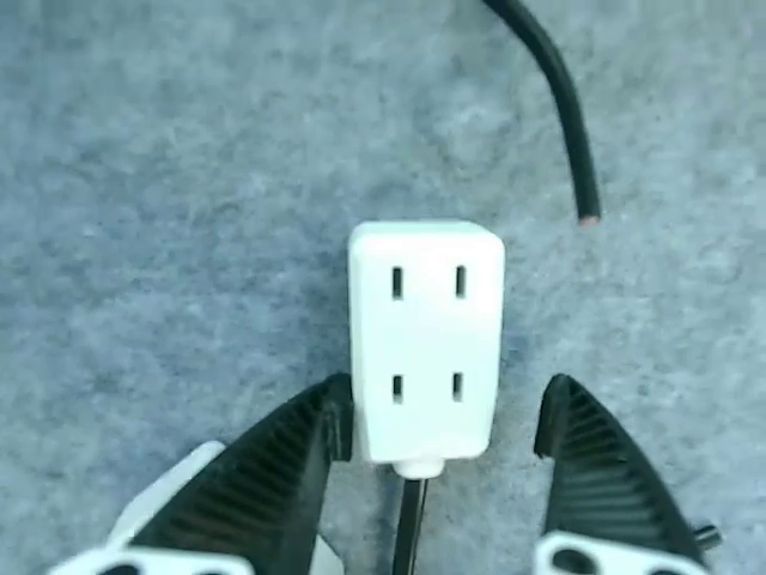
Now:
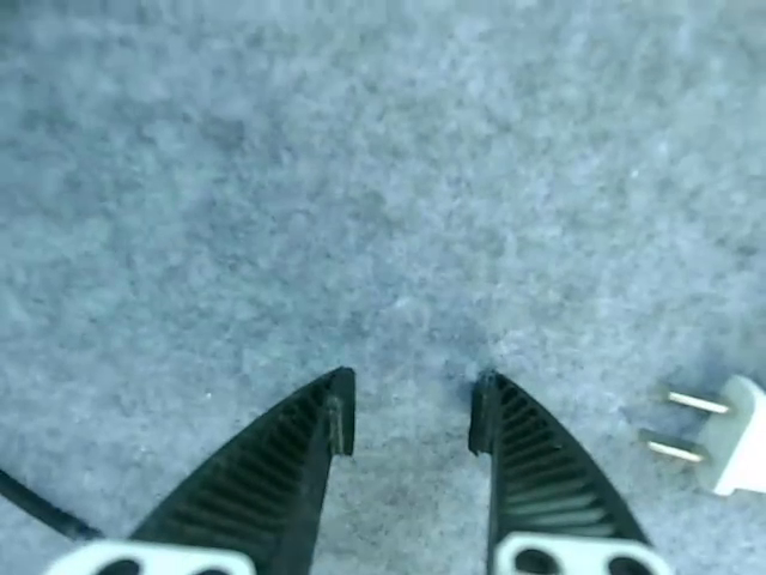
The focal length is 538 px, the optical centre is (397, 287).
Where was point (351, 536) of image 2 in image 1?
out of view
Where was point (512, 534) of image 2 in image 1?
on the gripper
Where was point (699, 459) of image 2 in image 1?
out of view
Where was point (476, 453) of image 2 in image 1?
on the gripper
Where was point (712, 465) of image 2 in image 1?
out of view
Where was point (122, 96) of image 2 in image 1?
out of view
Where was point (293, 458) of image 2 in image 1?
on the gripper
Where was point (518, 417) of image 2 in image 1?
on the gripper
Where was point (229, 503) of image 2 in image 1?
on the gripper
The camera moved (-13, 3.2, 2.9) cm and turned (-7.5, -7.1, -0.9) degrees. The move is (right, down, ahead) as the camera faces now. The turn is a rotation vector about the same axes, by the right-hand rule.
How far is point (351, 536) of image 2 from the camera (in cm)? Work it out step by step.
Same point in image 1: out of view, so can't triangulate
Depth by eye ≈ 13.1 cm
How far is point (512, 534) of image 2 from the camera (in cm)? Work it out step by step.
Same point in image 1: it moves with the camera, so can't triangulate
Depth by eye ≈ 7.8 cm
